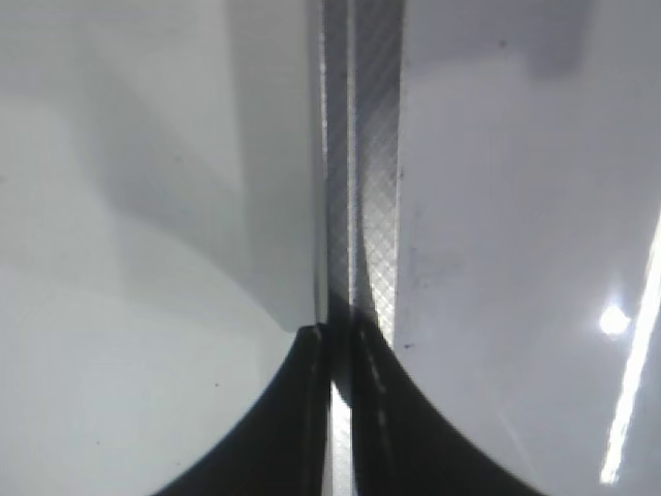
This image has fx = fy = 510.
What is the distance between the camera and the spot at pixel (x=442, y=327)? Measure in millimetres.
138
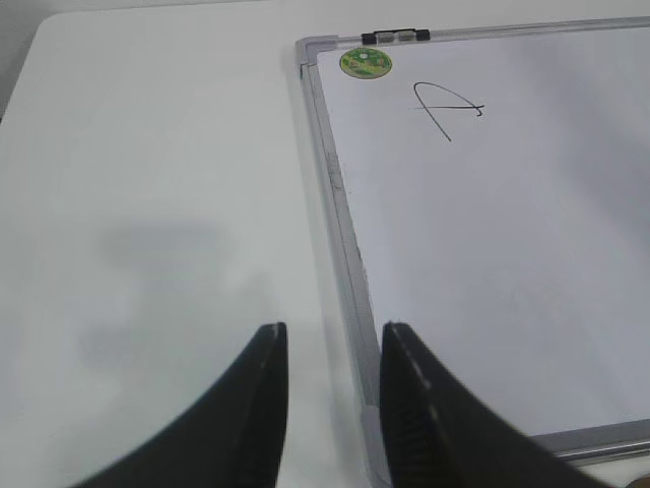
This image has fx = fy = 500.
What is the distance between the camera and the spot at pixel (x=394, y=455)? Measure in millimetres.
101
